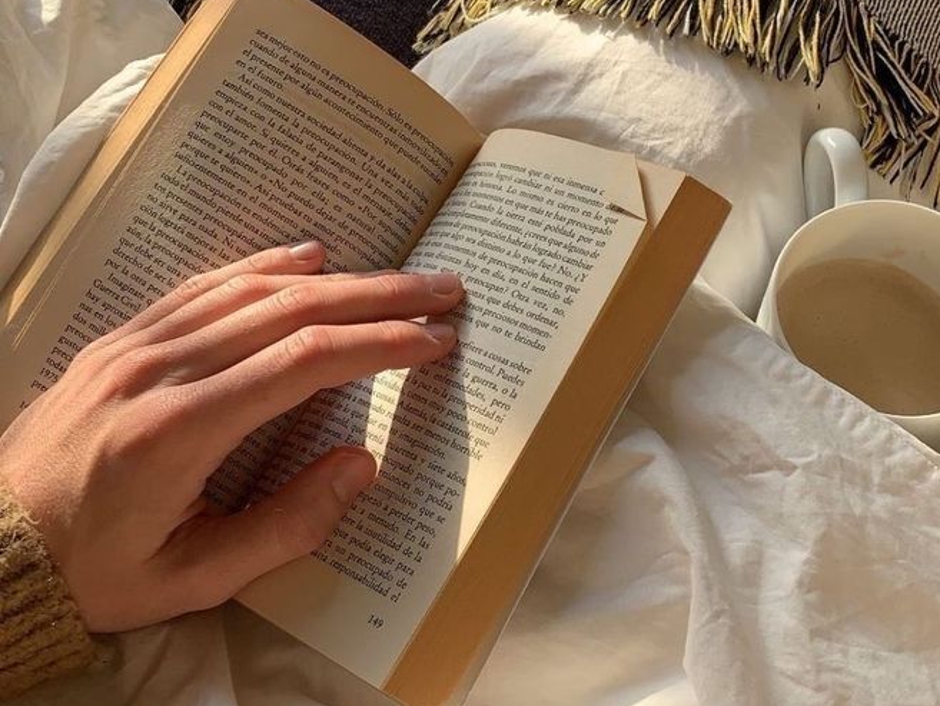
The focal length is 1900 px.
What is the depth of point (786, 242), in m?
0.64
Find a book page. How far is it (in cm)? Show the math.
Position in the image: (457, 403)
Edge pixels: (319, 649), (587, 151)
Size in pixels = sqrt((587 - 319)**2 + (649 - 151)**2) = 566 px
Real size ~ 17.5 cm
Depth = focal length * real size / size in pixels = 1900 * 17.5 / 566 = 58.7 cm
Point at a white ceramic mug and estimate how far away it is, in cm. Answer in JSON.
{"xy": [909, 252], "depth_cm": 63.4}
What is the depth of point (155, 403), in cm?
56.5
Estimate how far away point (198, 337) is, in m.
0.58
